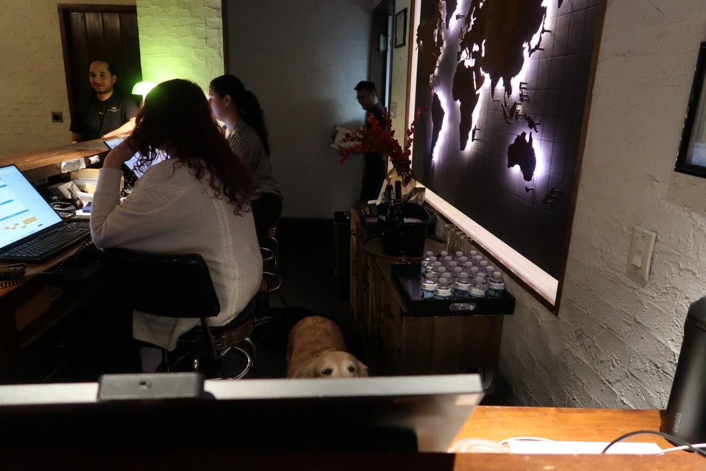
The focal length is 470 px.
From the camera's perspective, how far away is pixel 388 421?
562 mm

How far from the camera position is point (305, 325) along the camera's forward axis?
2.39 metres

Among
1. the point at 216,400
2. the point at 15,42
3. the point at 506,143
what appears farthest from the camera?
the point at 15,42

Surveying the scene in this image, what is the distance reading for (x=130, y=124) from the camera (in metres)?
3.64

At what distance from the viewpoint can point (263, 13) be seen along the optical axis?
4922 millimetres

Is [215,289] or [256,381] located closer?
[256,381]

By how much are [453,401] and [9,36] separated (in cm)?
642

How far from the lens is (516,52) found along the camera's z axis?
185 centimetres

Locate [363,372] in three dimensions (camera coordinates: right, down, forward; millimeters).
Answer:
(43, 541, 1847)

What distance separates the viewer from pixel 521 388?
178 centimetres

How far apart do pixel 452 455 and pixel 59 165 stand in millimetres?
2517

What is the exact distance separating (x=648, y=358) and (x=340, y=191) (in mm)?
4536

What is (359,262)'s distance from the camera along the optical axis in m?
2.96

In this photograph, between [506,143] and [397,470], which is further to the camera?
[506,143]

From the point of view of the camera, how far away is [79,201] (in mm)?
2527

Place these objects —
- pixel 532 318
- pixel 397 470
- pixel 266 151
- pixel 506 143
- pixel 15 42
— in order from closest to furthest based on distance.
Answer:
pixel 397 470, pixel 532 318, pixel 506 143, pixel 266 151, pixel 15 42

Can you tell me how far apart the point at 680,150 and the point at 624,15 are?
42 centimetres

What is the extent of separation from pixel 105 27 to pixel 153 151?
4.13 metres

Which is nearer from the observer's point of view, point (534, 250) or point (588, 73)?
point (588, 73)

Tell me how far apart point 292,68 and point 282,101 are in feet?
1.21

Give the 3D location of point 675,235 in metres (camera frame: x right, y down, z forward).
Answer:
(0.71, 0.00, 1.04)

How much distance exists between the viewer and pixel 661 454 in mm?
761

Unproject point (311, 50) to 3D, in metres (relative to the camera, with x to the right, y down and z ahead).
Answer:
(-0.45, -1.99, 5.05)
